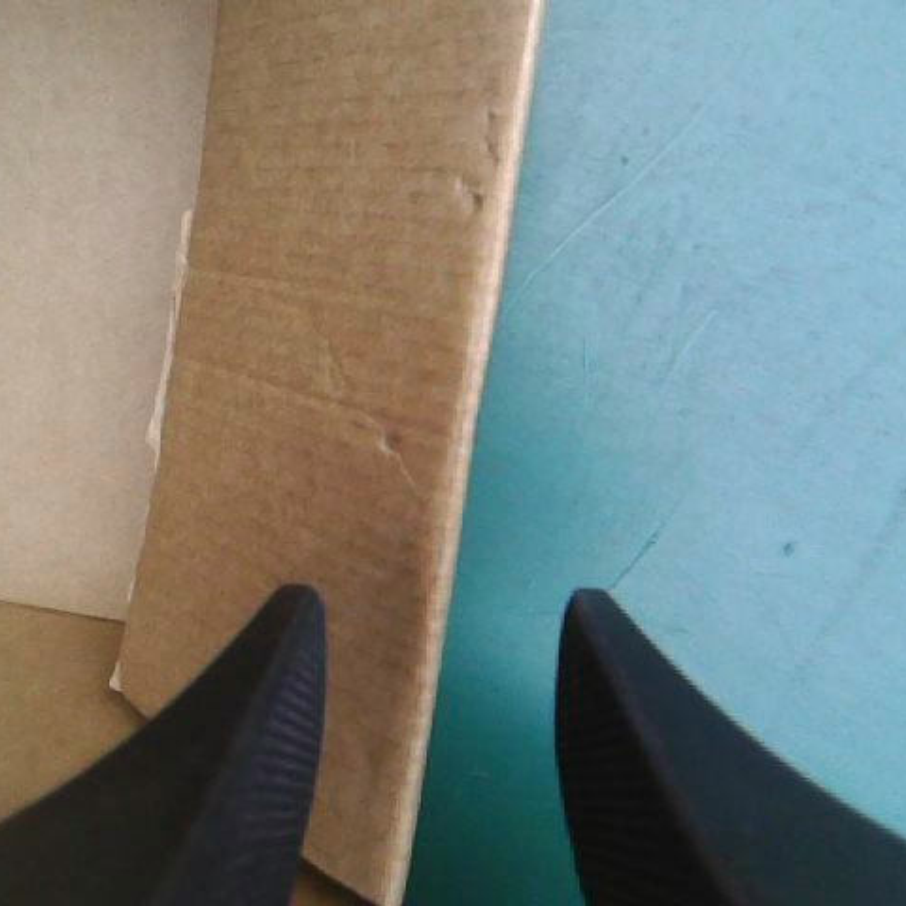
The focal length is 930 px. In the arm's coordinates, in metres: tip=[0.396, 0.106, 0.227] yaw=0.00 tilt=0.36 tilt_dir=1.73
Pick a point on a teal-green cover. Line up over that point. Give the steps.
Teal-green cover: at (772, 340)
Spot straight below the gripper: (447, 608)
Gap right in the picture: about 0.085 m
Gap up in the picture: about 0.052 m
Picture right, in the arm's axes = (cos(yaw), sin(yaw)) = (cos(0.00), sin(0.00)) = (1.000, 0.000)
Picture up, in the arm's axes = (-sin(yaw), cos(yaw)) = (0.000, 1.000)
Move = gap right * picture right + gap up * picture up = 0.085 * (1.000, 0.000) + 0.052 * (0.000, 1.000) = (0.085, 0.052) m
Target = tip + move = (0.396, 0.106) + (0.085, 0.052) = (0.481, 0.158) m
Length of the move = sqrt(0.085^2 + 0.052^2) = 0.100 m
Lined up before the move (within 0.02 m)? 0.100 >= 0.02, so no
